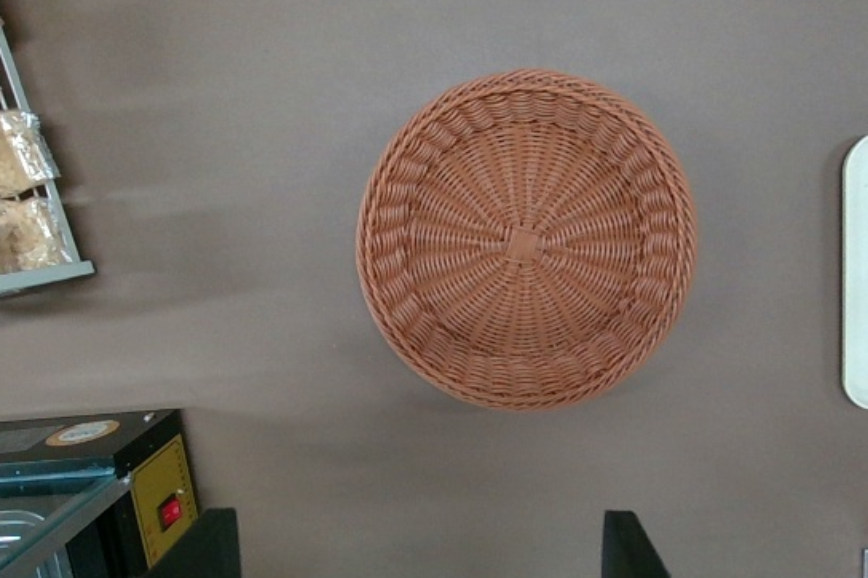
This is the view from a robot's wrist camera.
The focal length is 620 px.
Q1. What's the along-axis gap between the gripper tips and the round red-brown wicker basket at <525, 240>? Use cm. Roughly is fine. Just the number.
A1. 43

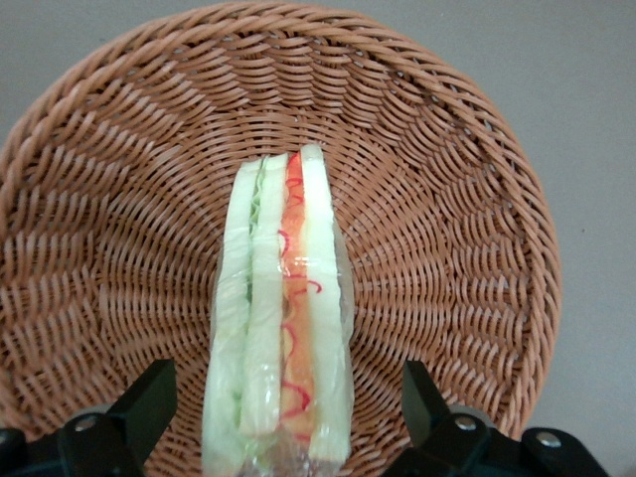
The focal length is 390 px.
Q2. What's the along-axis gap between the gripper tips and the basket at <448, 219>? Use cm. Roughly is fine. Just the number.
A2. 8

